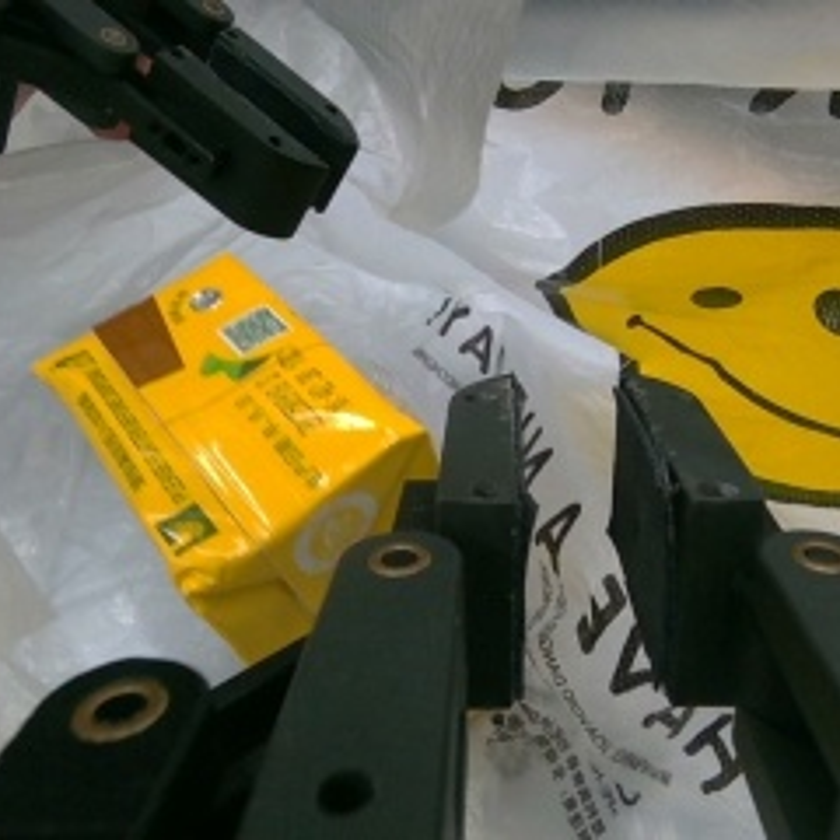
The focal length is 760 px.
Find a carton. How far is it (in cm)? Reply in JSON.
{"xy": [236, 435], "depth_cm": 11.1}
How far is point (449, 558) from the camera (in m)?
0.070
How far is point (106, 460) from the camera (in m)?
0.112
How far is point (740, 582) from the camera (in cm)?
7.3
